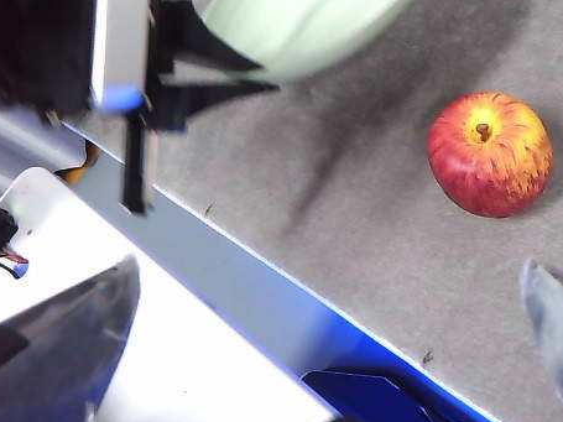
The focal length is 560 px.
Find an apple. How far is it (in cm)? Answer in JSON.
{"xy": [491, 152], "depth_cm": 30.9}
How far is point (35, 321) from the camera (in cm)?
9.6
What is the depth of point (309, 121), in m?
0.46
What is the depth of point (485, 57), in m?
0.42
